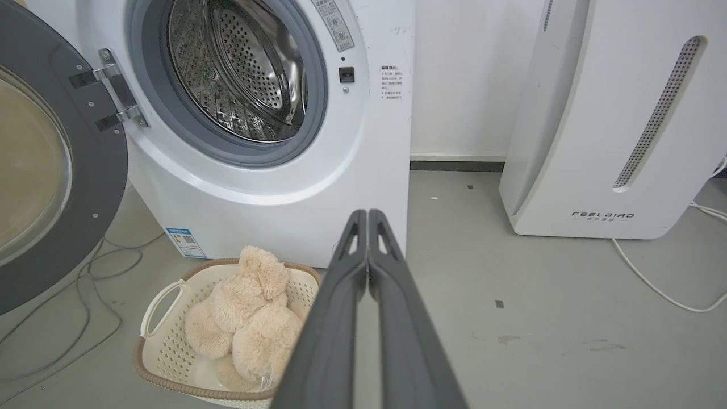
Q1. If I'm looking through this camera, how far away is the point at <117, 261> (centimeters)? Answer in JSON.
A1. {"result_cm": 81.2}

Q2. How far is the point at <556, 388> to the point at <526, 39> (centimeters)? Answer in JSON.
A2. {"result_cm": 83.3}

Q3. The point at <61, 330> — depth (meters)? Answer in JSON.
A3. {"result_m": 0.639}

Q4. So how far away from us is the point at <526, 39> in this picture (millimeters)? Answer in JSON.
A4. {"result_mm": 753}

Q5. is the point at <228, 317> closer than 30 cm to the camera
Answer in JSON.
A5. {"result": false}

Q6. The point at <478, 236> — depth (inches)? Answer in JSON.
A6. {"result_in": 30.9}

